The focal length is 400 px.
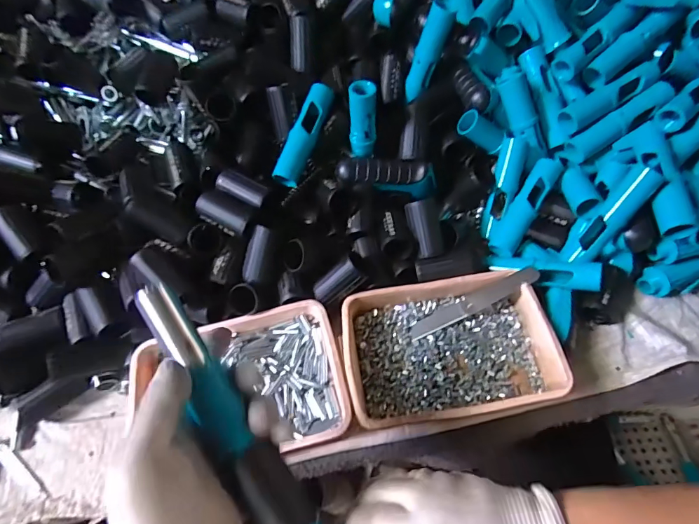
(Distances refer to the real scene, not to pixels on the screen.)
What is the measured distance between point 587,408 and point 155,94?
1.980 ft

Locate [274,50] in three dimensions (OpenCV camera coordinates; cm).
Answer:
(-9.6, -27.0, 50.7)

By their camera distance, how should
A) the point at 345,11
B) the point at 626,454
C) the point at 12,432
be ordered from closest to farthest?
the point at 12,432 < the point at 345,11 < the point at 626,454

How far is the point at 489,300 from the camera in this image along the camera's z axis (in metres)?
0.431

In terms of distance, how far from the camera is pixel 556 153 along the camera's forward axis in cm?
49.2

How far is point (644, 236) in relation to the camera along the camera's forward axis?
0.413m

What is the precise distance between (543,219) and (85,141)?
577 millimetres

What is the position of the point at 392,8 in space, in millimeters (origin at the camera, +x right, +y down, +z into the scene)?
(52, -307, 481)

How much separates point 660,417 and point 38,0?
1.359 meters

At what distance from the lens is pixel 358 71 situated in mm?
519

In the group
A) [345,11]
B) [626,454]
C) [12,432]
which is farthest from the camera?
[626,454]

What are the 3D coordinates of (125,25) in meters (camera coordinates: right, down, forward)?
(-0.305, -0.323, 0.542)

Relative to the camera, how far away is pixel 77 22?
534mm

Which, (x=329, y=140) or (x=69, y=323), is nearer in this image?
(x=69, y=323)

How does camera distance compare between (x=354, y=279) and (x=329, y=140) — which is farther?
(x=329, y=140)

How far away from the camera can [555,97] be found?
484 mm

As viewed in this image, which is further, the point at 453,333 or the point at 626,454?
the point at 626,454

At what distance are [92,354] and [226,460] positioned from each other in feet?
0.852

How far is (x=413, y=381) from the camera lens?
15.93 inches

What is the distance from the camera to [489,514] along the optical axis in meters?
0.226

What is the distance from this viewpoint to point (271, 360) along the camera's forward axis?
1.366 feet

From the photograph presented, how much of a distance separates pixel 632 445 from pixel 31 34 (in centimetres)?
129.5

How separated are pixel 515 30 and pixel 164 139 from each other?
472mm
